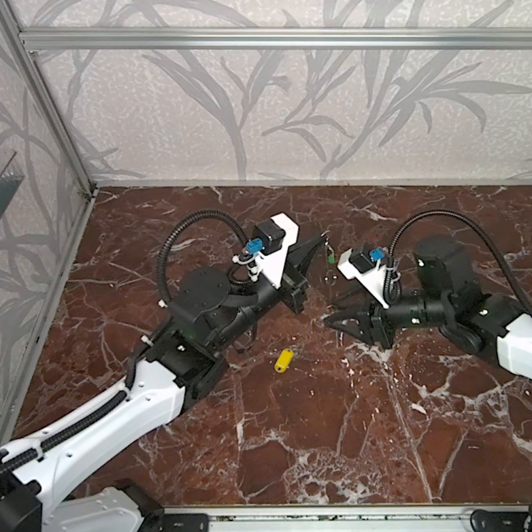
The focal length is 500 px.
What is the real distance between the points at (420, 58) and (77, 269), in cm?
85.1
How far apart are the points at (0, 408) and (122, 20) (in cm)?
76.3
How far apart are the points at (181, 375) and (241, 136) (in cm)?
71.7
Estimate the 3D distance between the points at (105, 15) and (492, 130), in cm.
86.7
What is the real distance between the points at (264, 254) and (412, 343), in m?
0.500
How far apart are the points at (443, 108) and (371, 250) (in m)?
0.584
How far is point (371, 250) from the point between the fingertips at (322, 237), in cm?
7.0
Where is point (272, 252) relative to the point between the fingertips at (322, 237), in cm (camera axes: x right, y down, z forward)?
-6.4, 1.5, -10.9
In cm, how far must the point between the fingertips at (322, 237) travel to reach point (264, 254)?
13.3
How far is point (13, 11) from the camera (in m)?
0.914
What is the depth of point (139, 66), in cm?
102.7
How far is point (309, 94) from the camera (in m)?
1.094
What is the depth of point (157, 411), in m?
0.544
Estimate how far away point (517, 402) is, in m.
0.897
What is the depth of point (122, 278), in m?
1.063
